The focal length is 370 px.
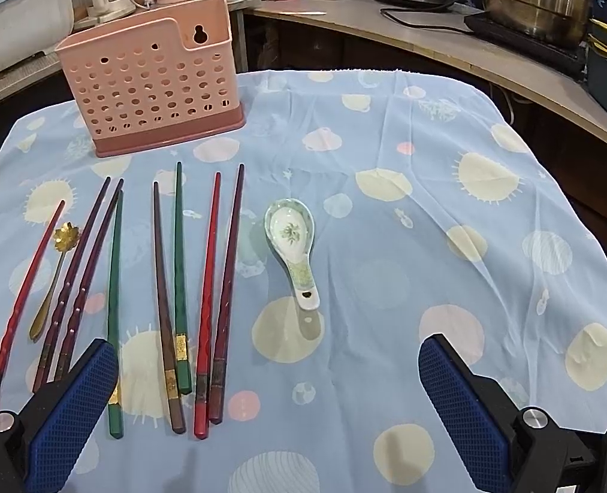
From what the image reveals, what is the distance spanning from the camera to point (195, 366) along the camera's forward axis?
21.8cm

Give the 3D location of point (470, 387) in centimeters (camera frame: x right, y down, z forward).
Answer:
(4.4, 3.6, 8.4)

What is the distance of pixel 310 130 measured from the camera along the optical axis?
0.396 meters

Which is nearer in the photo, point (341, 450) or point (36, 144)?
point (341, 450)

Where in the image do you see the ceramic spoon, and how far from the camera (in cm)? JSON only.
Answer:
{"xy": [295, 250], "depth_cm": 27.7}

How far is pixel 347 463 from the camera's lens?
174mm

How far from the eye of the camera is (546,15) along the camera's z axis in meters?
0.523

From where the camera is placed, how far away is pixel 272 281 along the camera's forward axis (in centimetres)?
26.1

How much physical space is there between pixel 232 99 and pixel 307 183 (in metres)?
0.146

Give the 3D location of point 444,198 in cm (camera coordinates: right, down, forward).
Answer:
(12.6, -4.2, 31.3)

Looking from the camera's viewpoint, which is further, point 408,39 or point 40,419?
point 408,39

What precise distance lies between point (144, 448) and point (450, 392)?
173mm

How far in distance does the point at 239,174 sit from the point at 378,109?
0.599 ft

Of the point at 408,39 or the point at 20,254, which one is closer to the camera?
the point at 20,254

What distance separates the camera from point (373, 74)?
47.4cm

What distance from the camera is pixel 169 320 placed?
23.7 cm

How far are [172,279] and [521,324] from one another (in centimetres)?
25.4

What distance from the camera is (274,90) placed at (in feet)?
1.473
